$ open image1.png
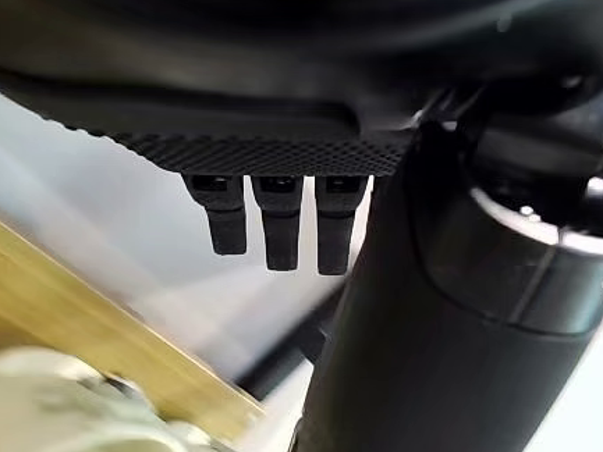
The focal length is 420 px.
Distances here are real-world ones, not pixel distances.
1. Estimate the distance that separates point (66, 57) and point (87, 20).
7 millimetres
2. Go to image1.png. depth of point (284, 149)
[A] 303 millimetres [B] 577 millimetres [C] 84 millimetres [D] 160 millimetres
[C]
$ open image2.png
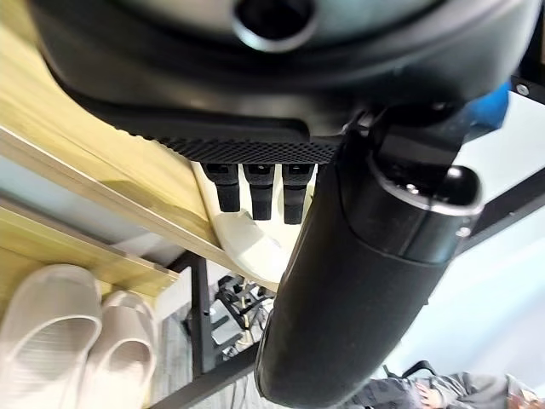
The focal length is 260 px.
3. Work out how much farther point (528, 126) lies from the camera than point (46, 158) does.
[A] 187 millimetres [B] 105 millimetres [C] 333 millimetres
[B]
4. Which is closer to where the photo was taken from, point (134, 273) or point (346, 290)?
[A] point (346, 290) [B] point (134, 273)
[A]
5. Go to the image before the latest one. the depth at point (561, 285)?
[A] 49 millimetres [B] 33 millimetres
[A]
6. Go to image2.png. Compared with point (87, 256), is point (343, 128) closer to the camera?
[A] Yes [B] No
[A]
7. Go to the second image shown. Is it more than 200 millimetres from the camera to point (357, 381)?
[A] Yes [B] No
[B]
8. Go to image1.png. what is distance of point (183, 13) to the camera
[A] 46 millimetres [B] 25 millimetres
[A]
